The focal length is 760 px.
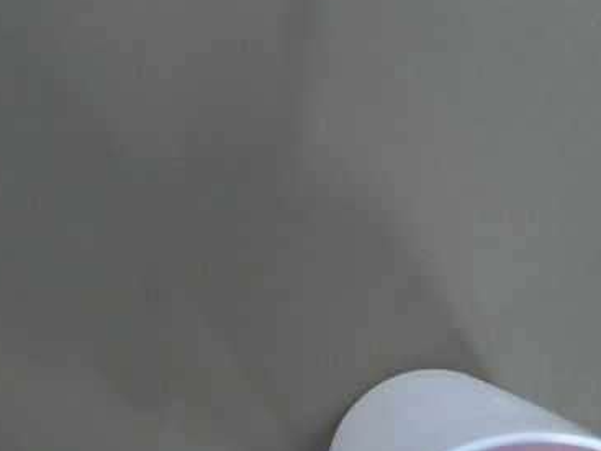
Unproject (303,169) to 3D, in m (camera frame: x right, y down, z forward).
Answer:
(0.001, -0.015, 0.206)

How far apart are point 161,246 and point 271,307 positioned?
0.03 meters

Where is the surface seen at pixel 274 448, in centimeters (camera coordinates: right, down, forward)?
(-0.7, 6.2, 21.2)

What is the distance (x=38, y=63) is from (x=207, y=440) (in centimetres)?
11.0

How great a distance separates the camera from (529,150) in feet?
0.69

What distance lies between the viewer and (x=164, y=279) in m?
0.21

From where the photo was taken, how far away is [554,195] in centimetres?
21.1

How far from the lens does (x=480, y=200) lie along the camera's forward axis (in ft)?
0.69

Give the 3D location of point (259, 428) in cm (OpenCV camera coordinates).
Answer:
(-1.1, 5.6, 21.1)

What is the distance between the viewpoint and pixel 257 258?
0.681 feet

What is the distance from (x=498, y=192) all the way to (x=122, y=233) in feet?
0.34

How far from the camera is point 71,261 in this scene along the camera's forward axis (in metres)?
0.20

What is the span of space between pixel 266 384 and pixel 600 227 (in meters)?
0.10

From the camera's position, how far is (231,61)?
20.3 centimetres

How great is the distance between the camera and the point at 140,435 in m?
0.21

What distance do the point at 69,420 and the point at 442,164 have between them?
0.403ft

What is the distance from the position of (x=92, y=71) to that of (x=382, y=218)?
0.09 metres

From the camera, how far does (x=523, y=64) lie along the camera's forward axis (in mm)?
208
